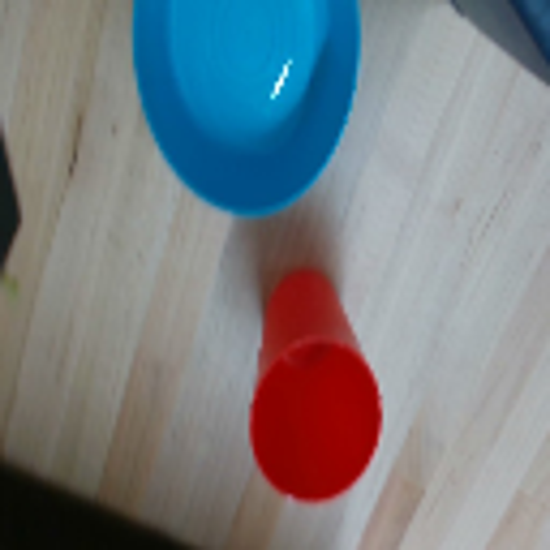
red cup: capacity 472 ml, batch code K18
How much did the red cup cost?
The photo doesn't show the price of the red cup, so I can't tell.
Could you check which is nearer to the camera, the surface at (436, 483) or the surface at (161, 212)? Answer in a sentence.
The surface at (161, 212) is nearer the lens.
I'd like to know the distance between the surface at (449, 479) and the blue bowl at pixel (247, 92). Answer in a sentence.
That's roughly 30.0 cm.
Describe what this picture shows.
A red cup and a blue bowl or plate sit on a light wooden surface, with parts of dark objects visible at the edges.
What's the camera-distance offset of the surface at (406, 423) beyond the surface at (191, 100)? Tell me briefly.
About 7.3 cm.
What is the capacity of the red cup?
The capacity of the red cup is 472 ml.
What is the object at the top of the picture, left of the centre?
It is a blue bowl or deep plate.
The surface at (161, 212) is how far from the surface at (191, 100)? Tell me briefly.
Around 6.8 cm.
